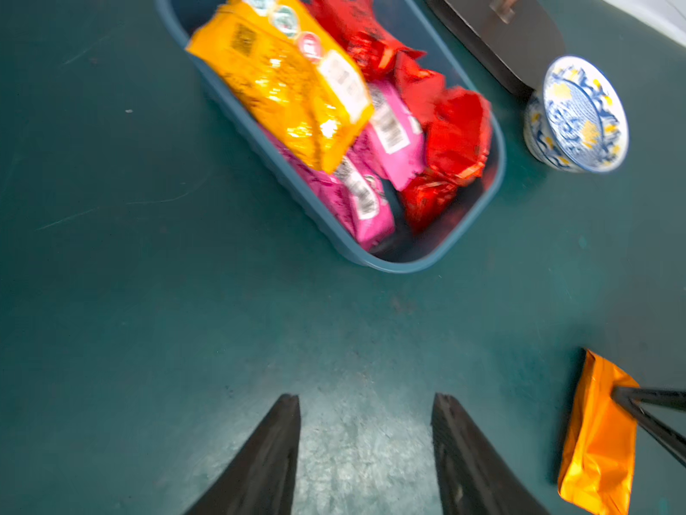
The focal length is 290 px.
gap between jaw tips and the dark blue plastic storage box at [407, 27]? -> The fingertips are 26.0 cm from the dark blue plastic storage box at [407, 27].
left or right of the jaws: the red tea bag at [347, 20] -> I'm going with left.
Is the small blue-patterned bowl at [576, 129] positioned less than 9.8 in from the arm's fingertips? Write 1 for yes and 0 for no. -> 0
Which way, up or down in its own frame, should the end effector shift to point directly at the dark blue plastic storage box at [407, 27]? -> In the tool frame, pointing straight at the dark blue plastic storage box at [407, 27] requires the gripper to move up.
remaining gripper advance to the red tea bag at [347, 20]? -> 18.4 cm forward.
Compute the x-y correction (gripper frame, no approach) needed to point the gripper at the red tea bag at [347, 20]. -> The sideways and vertical offset from the gripper's axis to the red tea bag at [347, 20] is 1.5 cm left and 13.2 cm up.
